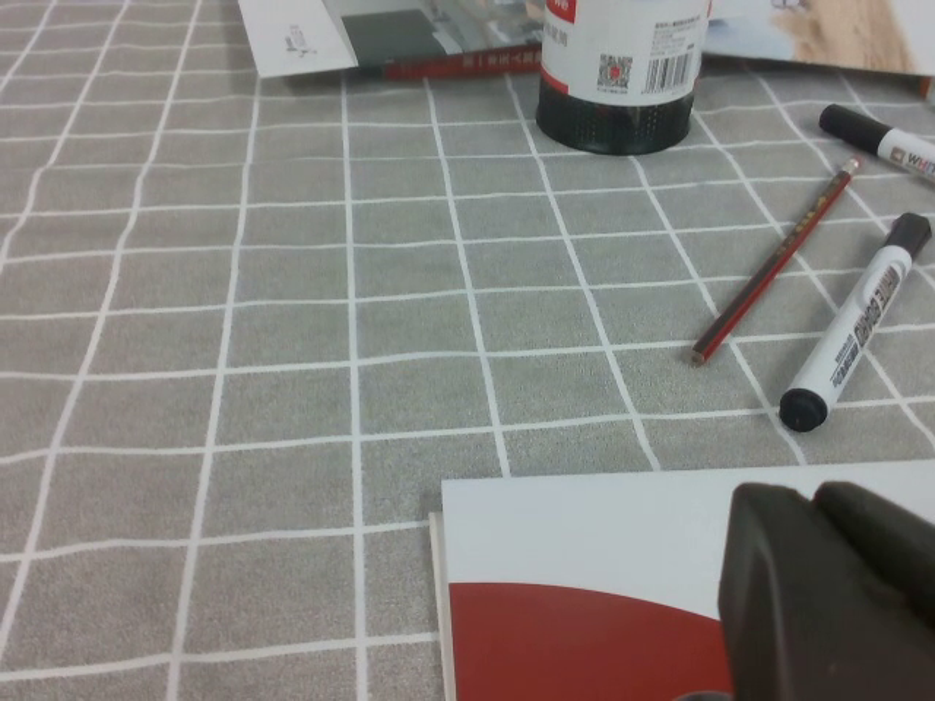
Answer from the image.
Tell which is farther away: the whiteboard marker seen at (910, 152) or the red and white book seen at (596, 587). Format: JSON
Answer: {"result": "whiteboard marker"}
